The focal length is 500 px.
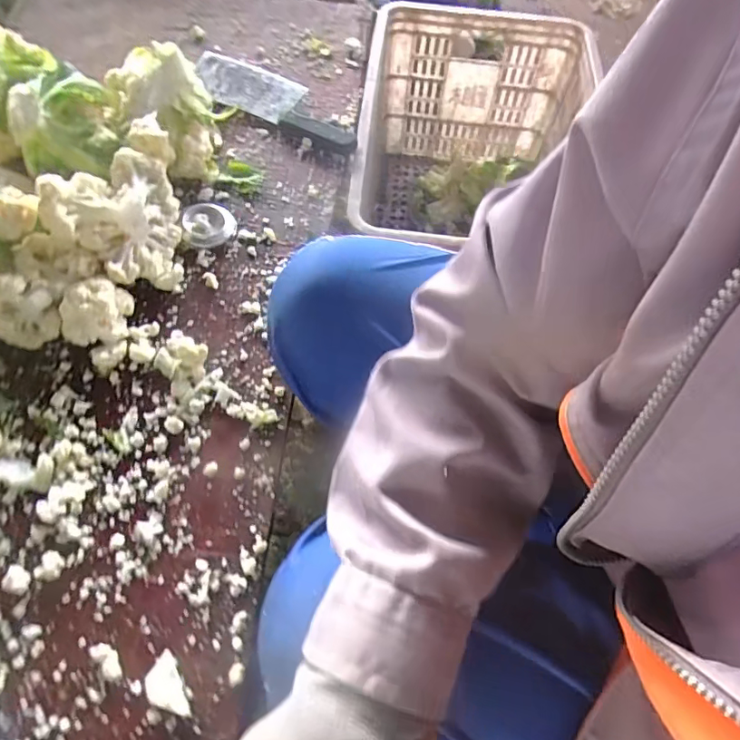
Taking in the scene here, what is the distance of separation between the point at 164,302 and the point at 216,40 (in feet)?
1.706

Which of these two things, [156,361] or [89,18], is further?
[89,18]

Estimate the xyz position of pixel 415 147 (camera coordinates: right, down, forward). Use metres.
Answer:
(0.104, -0.504, 1.139)

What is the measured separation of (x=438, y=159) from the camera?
115.2 centimetres

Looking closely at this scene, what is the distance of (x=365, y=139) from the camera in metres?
0.682

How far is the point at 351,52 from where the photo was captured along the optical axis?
813 millimetres

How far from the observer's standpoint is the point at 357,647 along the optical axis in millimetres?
237

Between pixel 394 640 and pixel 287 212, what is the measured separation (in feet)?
1.717

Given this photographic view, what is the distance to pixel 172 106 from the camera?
1.890ft

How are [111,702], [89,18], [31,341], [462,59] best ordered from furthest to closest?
1. [462,59]
2. [89,18]
3. [31,341]
4. [111,702]

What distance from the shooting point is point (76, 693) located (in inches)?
15.02

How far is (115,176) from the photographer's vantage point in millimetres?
539

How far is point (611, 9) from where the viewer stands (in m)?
1.702

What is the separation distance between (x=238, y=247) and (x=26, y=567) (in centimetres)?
37.9

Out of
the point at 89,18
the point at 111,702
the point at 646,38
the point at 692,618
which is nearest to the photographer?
the point at 646,38

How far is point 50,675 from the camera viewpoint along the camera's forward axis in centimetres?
38.6

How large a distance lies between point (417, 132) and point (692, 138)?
1.050 meters

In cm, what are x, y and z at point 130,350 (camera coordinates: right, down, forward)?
(-24.0, -1.9, 50.3)

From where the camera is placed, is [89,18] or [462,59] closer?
[89,18]

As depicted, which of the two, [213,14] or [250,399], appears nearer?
[250,399]

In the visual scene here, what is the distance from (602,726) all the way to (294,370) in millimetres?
323

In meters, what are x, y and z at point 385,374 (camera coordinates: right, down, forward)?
(0.010, 0.003, 0.312)

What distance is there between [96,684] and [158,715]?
5.4cm
